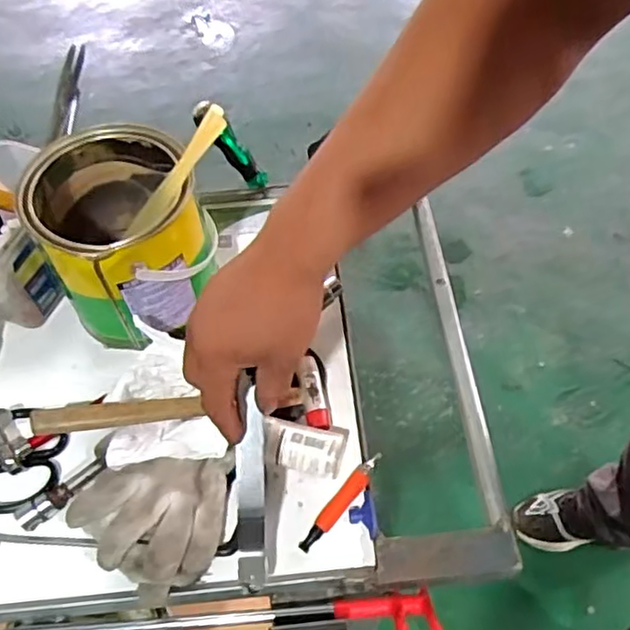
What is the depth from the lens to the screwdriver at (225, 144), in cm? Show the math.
Opposite edges: (195, 105), (266, 186)
Real size across the line of sight ~ 12.7 cm
Apparent size = sqrt((266 - 195)**2 + (186 - 105)**2) = 108 px
Focal length ~ 630 px
Distance = focal length * real size / apparent size = 630 * 12.7 / 108 = 74.1 cm
